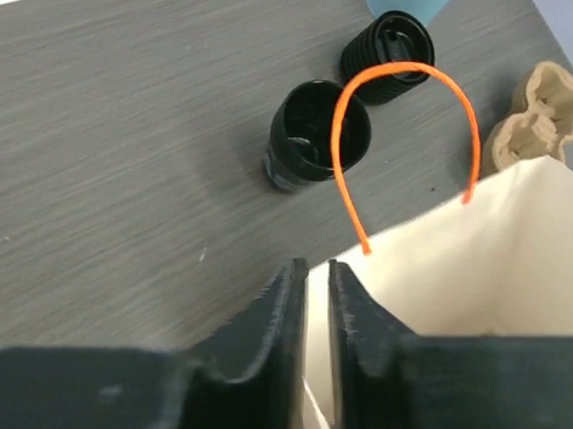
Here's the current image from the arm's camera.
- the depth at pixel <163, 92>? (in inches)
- 21.0 inches
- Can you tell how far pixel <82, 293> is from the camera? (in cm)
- 46.4 centimetres
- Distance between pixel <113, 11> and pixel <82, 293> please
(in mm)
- 309 millimetres
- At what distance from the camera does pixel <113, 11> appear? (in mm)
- 541 millimetres
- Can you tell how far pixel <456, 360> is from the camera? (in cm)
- 3.3 centimetres
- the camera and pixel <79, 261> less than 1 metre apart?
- yes
